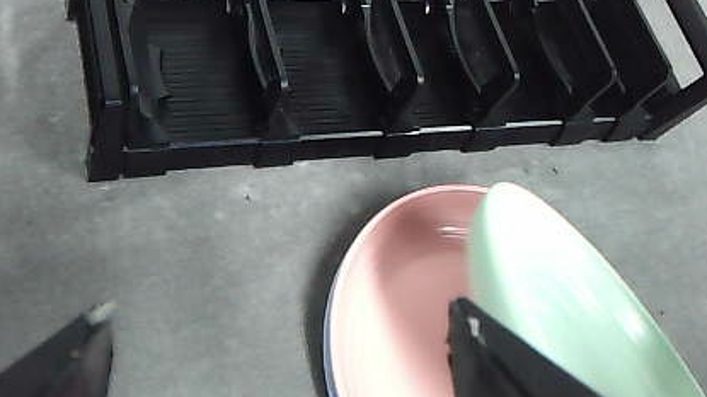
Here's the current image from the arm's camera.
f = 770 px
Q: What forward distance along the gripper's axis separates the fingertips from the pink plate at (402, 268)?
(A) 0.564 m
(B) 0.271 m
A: B
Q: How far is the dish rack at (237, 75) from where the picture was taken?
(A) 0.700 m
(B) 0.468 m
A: B
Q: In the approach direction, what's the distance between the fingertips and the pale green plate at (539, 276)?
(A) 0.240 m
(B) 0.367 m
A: A
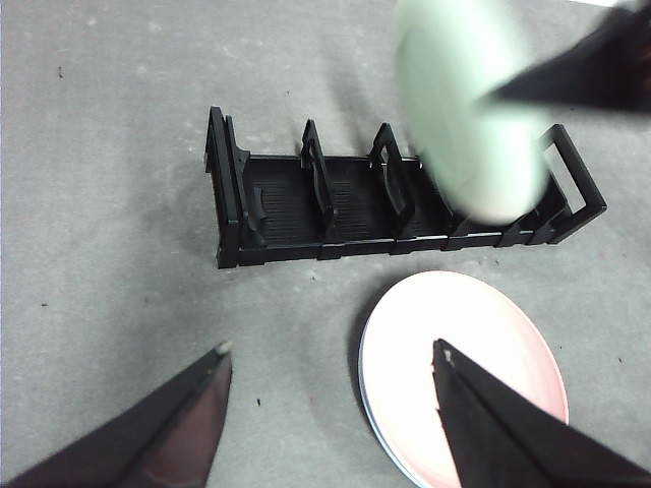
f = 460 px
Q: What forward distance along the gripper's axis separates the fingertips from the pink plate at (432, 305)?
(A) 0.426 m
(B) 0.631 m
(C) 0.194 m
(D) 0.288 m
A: D
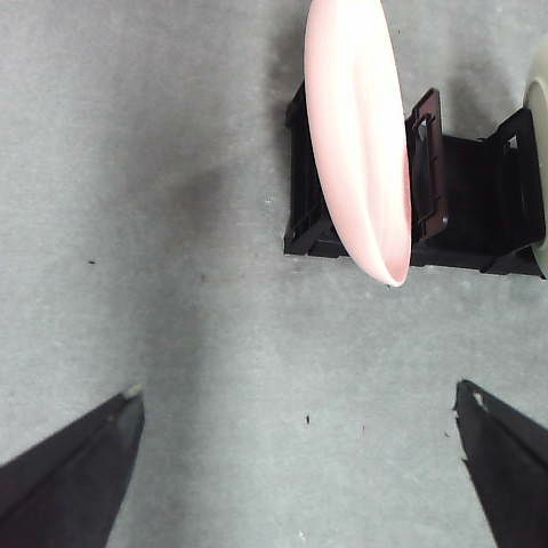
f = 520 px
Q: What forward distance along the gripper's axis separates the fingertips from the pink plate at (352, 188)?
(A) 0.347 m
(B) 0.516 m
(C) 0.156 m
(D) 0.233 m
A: C
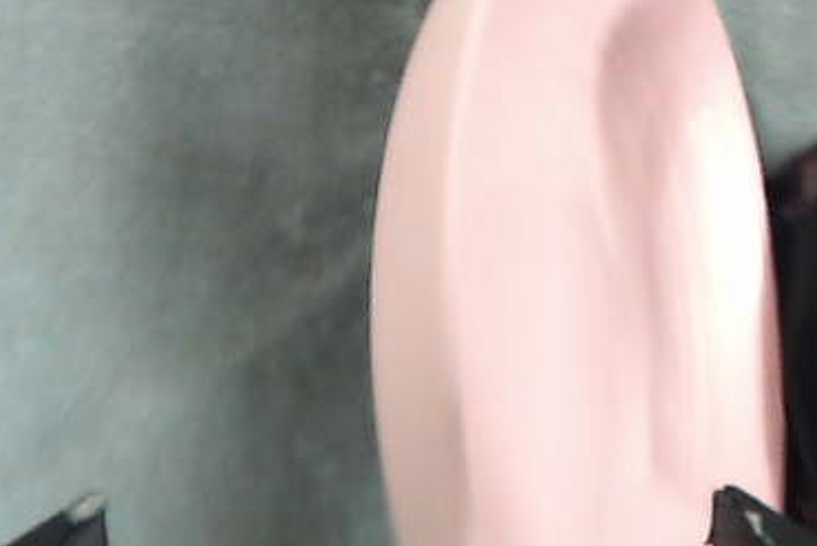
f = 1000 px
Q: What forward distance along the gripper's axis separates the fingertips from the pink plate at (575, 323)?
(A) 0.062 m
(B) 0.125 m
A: B
